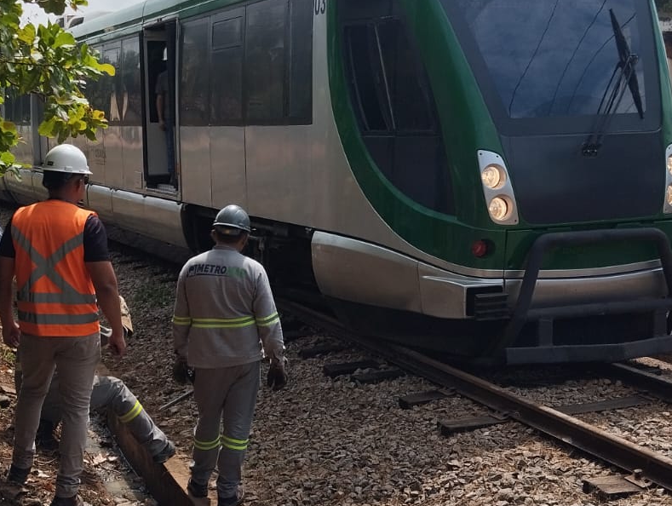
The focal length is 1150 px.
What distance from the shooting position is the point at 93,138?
790 cm

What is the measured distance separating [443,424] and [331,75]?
2.79 metres

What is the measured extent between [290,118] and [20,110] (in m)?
12.1

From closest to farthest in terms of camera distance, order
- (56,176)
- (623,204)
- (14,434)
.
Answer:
(56,176), (14,434), (623,204)

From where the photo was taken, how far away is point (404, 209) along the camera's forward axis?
25.3ft

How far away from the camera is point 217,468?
6.68 m

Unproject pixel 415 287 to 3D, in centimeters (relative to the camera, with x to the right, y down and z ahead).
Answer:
(53, 23, 768)

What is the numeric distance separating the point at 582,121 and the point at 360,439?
2.66 m

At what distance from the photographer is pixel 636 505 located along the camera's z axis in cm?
548

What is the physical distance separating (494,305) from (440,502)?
73.9 inches

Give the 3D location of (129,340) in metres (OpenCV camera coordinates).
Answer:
(-1.95, 0.82, 10.82)

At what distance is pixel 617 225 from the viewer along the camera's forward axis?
784 cm

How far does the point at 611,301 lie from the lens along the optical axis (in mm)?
7797

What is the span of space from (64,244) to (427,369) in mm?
3248

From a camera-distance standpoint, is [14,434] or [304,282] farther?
[304,282]

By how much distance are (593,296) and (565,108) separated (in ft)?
4.19

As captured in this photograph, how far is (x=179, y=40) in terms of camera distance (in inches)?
454

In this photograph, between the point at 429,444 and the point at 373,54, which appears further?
the point at 373,54

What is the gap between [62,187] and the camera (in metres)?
5.68

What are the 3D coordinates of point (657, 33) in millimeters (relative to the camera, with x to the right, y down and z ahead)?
(2317, -1579, 8235)

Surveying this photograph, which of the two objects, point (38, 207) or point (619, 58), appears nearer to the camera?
point (38, 207)

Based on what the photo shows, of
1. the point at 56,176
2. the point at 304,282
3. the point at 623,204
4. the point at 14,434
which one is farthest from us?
the point at 304,282

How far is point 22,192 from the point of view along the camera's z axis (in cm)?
2062
